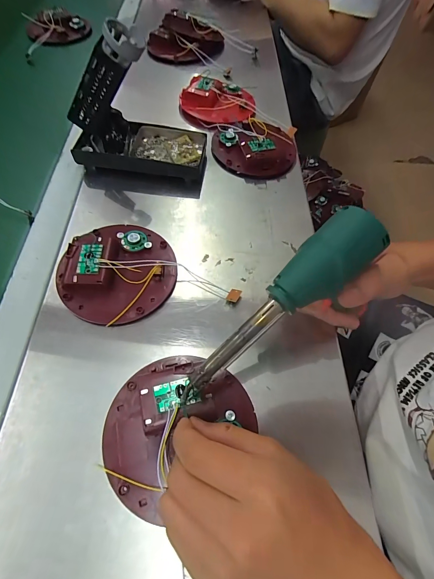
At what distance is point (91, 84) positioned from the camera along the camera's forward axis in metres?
0.323

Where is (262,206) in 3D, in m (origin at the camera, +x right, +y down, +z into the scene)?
(0.057, -0.107, 0.372)

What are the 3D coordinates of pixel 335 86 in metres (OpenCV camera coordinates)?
(0.332, -0.572, 0.825)

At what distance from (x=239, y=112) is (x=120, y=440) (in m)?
0.470

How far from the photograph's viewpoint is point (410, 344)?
36.8cm

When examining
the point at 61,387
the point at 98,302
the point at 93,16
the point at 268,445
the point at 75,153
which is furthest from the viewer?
the point at 93,16

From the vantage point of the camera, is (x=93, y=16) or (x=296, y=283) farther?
(x=93, y=16)

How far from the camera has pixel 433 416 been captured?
11.21 inches

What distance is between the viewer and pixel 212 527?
15.1cm

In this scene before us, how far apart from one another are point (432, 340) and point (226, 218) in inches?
11.84

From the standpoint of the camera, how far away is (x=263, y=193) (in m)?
0.387

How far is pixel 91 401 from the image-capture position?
0.798ft

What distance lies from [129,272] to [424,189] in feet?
6.768

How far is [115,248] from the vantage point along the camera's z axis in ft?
0.987

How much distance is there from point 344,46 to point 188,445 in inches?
37.22

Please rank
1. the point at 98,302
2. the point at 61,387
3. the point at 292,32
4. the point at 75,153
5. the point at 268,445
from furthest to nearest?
the point at 292,32
the point at 75,153
the point at 98,302
the point at 61,387
the point at 268,445

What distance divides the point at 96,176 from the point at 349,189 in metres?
0.662

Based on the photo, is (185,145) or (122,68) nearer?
(122,68)

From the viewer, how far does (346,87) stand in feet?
2.765

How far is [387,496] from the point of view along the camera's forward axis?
294mm

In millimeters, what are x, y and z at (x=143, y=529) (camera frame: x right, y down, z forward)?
(-52, 171, 200)

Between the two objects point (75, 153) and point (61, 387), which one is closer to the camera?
point (61, 387)

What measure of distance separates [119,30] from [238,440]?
1.292ft
